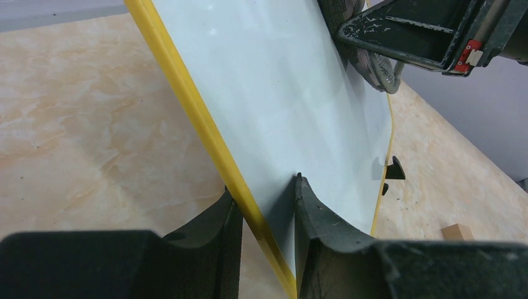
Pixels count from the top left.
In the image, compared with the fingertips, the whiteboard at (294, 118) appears higher.
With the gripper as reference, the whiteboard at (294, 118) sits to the right.
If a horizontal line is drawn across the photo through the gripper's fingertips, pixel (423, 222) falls below it.
